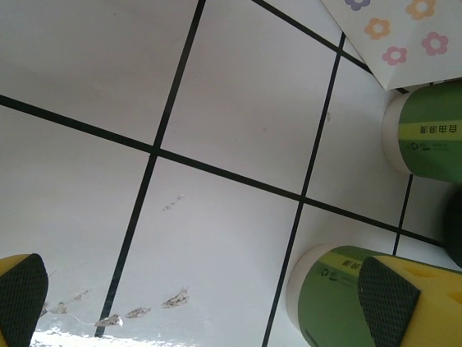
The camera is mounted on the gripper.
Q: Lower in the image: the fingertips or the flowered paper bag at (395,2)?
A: the fingertips
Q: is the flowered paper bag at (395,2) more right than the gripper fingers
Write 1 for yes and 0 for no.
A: 1
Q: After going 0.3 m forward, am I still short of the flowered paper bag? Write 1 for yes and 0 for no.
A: 0
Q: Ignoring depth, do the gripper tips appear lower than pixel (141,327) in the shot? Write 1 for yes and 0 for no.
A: 0
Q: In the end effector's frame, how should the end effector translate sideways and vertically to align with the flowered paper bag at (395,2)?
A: 0.109 m right / 0.067 m up
